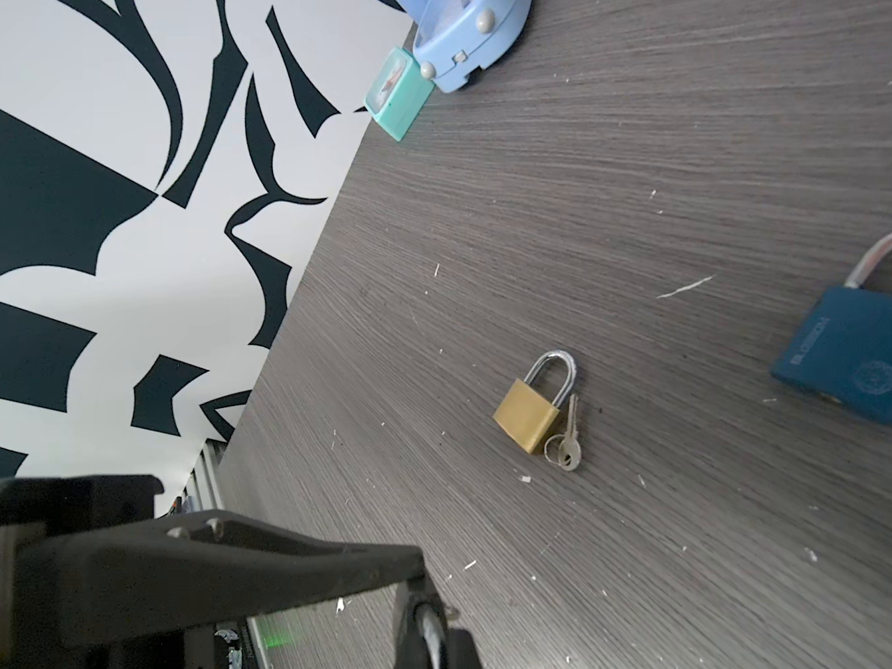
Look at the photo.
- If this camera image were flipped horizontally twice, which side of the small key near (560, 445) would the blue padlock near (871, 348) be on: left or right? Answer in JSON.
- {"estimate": "right"}
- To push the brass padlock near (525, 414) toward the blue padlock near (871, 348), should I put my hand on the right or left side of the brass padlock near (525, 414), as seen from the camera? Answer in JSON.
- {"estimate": "left"}
